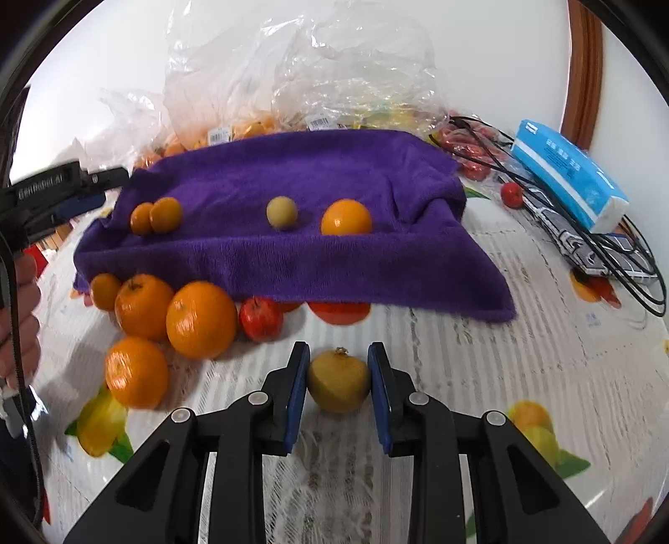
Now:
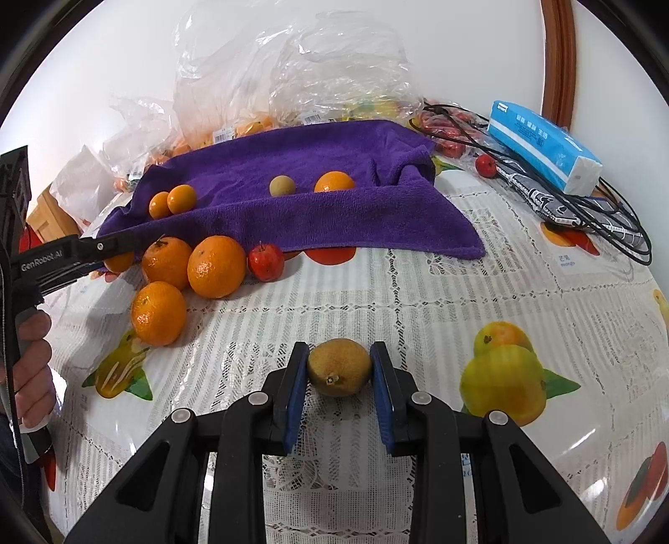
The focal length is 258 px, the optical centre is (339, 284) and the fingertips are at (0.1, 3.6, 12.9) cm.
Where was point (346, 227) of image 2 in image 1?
[361, 278]
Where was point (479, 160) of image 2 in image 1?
[506, 189]
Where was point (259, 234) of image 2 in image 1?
[253, 279]
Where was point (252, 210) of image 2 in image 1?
[245, 251]
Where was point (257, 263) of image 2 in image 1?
[251, 323]
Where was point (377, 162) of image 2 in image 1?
[394, 185]
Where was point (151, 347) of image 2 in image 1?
[131, 410]
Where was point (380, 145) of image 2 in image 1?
[397, 162]
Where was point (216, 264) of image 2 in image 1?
[200, 322]
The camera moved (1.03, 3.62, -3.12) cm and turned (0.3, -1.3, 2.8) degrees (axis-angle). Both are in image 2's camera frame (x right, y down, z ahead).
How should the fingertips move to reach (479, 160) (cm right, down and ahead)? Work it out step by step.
Same point in image 1: (506, 189)
Lens distortion: too large to triangulate
Depth ≈ 23.7 cm
Right of the camera ≈ 16.0 cm
Down from the camera ≈ -14.1 cm
Offset = (right, down, depth) − fingertips = (16.0, -14.1, 23.7) − (0.1, 3.6, 12.9) = (15.9, -17.7, 10.8) cm
Between the fingers? no
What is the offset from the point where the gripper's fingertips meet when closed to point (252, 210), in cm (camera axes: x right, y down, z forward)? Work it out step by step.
Same point in image 1: (245, 251)
Lens distortion: too large to triangulate
Depth ≈ 16.6 cm
Right of the camera ≈ -6.0 cm
Down from the camera ≈ -5.1 cm
Offset = (right, down, depth) − fingertips = (-6.0, -5.1, 16.6) − (0.1, 3.6, 12.9) = (-6.1, -8.7, 3.7) cm
Between the fingers? no
